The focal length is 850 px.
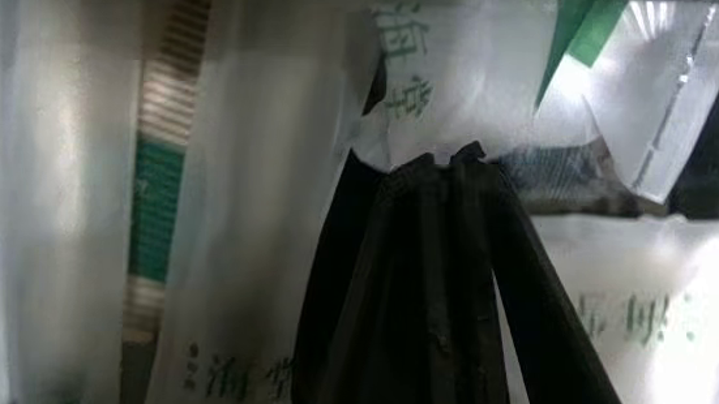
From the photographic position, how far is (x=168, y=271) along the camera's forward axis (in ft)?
0.56

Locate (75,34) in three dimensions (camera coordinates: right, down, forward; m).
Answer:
(-0.055, -0.032, 0.166)

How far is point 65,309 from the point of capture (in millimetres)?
170

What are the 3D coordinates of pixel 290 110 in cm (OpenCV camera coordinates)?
(-1.3, -1.8, 16.6)

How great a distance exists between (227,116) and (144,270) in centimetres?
3.6

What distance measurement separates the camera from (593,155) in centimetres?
17.3

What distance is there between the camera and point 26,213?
0.552ft

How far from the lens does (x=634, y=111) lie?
17.4 centimetres

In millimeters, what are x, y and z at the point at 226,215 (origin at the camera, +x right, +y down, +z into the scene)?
(-26, 3, 168)

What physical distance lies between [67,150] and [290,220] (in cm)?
4.6

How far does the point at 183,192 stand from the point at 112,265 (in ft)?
0.07

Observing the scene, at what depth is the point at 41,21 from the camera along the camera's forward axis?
166 millimetres

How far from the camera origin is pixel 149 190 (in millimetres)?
171

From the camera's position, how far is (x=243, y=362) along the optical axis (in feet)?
0.56

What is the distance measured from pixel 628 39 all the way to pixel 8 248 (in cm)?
13.1

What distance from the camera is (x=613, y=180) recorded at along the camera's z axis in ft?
0.57
